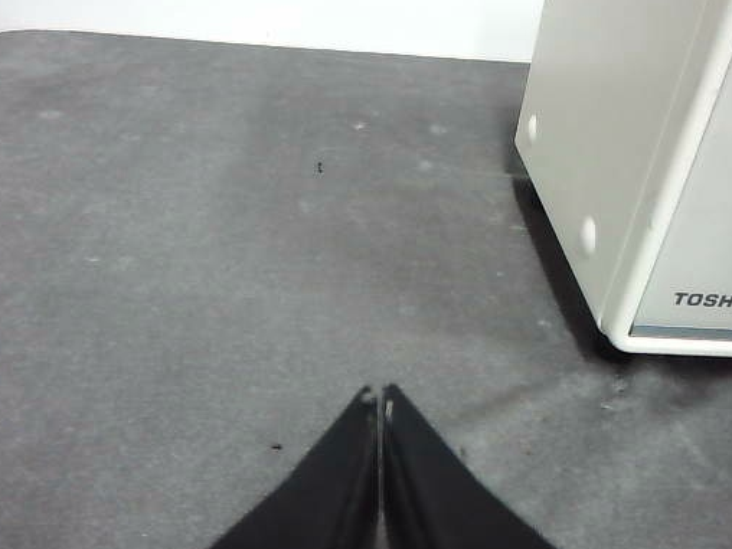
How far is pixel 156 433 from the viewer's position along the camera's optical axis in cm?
25.9

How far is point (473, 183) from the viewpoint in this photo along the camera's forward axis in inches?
17.77

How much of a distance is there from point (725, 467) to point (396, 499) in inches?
8.80

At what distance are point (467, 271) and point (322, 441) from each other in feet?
0.896

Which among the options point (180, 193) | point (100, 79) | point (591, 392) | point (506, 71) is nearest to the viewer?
point (591, 392)

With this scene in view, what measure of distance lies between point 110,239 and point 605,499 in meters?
0.280

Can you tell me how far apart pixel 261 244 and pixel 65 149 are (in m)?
0.182

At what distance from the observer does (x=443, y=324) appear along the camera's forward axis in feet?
1.062

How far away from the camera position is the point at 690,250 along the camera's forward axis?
0.249 m

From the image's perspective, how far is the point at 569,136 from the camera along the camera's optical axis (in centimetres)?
32.5

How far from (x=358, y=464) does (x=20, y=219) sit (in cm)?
35.1

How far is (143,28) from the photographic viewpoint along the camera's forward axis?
2.214 feet

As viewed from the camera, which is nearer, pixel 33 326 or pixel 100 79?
pixel 33 326

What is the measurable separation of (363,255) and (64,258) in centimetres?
15.9

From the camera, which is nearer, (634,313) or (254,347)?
(634,313)

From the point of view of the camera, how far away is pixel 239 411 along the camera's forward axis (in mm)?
270

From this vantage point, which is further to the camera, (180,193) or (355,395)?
(180,193)

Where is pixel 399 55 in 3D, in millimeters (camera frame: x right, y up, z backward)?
(36, 232, -685)

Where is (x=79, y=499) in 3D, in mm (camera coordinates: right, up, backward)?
(-99, -78, -234)

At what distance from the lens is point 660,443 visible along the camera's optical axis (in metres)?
0.270

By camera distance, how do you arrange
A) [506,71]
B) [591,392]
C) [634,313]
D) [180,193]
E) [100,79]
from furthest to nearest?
[506,71], [100,79], [180,193], [591,392], [634,313]

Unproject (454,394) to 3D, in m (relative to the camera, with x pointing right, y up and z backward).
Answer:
(0.039, -0.052, -0.286)

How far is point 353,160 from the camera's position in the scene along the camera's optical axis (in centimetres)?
47.0
